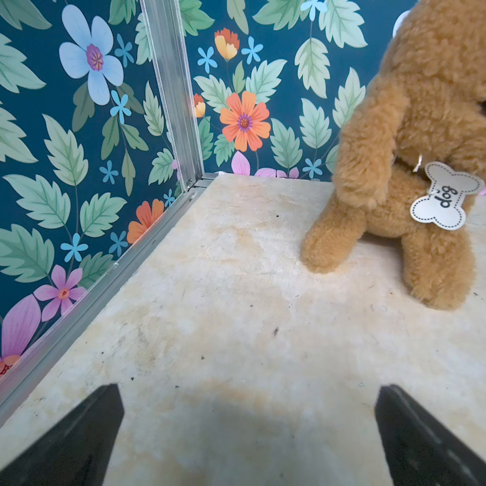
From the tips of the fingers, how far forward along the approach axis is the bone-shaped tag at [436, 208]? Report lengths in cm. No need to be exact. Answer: Roughly 14 cm ahead of the tips.
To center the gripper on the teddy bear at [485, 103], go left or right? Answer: Right.
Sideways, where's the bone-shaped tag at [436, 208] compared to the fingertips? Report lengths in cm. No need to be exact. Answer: That's 14 cm to the right.
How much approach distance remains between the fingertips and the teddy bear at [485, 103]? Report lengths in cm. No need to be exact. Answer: 11 cm forward.
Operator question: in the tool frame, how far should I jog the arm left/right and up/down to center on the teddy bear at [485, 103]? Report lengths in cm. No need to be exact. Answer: Go 13 cm to the right and 8 cm up.
